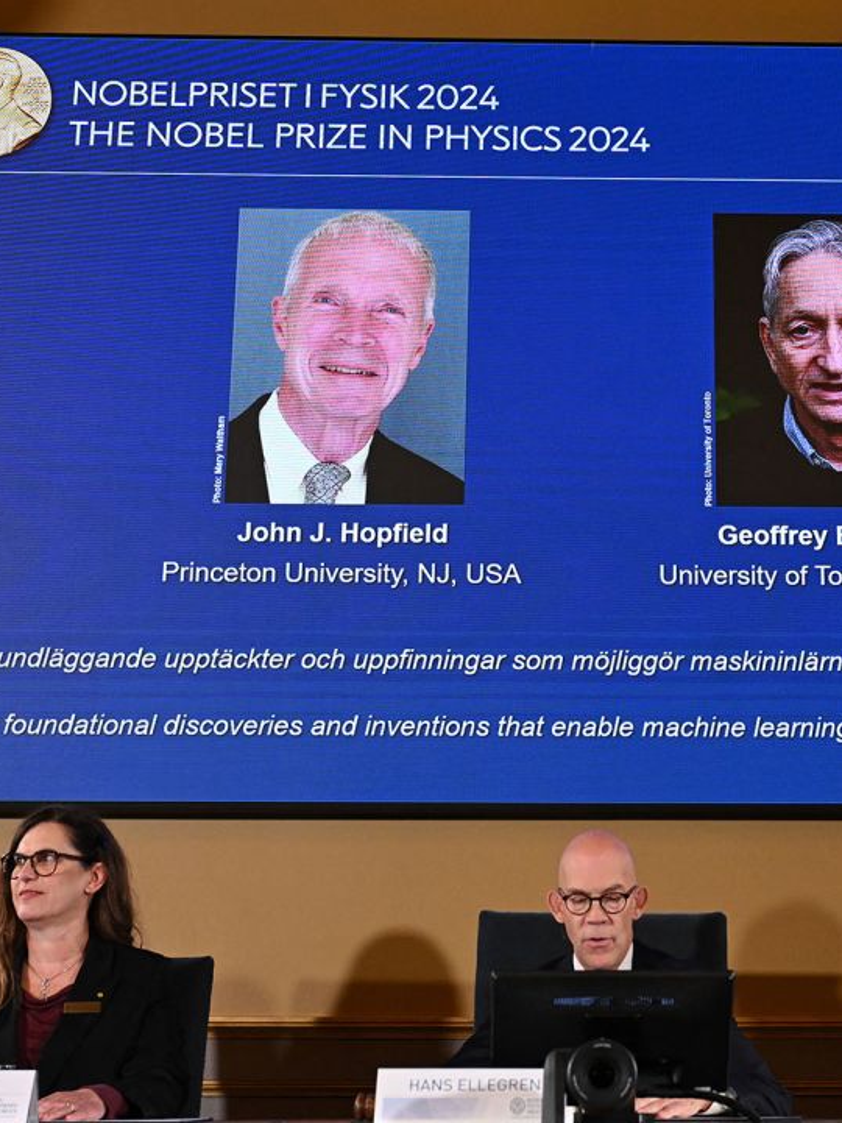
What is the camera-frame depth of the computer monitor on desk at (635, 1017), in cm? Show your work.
Edges: (487, 1031), (734, 1031)
Actual span across the view ≈ 38.0 cm
Apparent span = 734 - 487 = 247 px
Focal length ≈ 1840 px
Depth = focal length × actual span / apparent span = 1840 × 38.0 / 247 = 283.1 cm
